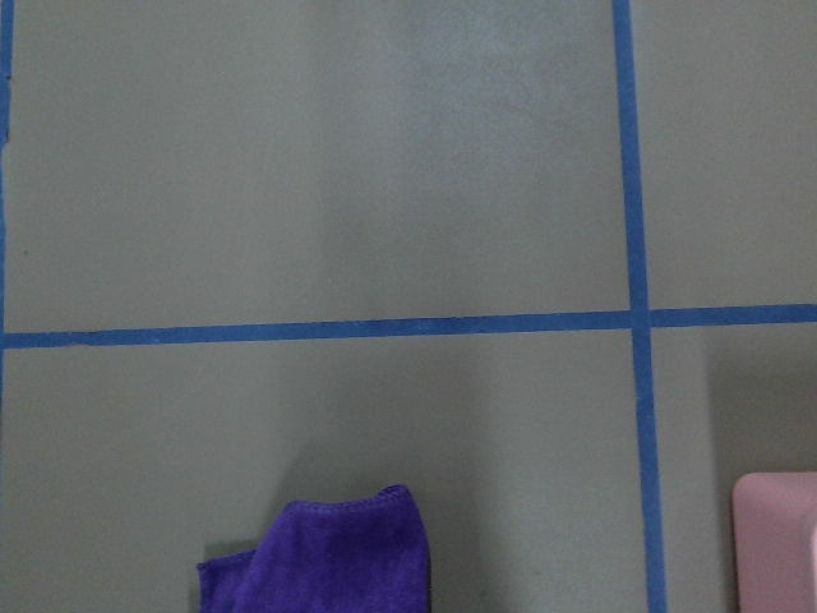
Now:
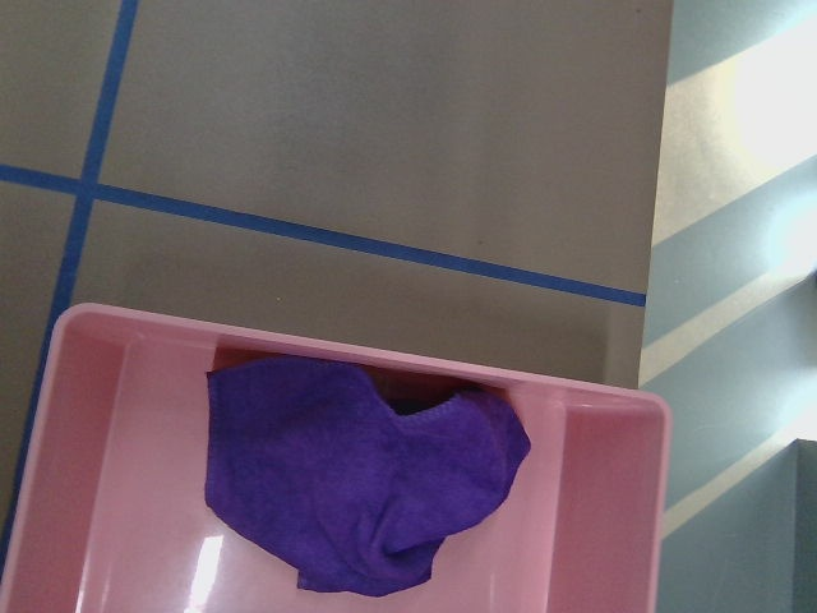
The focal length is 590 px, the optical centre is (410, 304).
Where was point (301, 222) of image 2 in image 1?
out of view
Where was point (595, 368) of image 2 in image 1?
out of view
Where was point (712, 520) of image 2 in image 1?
out of view
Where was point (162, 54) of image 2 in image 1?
[678, 142]
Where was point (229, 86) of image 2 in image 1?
[765, 154]
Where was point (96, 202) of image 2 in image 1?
[653, 331]
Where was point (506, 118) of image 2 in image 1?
out of view
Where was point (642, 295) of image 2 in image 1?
out of view
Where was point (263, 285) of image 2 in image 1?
out of view
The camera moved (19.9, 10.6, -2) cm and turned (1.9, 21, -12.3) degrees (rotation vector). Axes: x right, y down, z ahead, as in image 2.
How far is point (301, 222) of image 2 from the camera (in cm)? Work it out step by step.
Match in image 1: out of view, so can't triangulate
Estimated depth ≈ 40.0 cm
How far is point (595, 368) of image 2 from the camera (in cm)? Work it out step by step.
Match in image 1: out of view, so can't triangulate
Estimated depth ≈ 44.2 cm
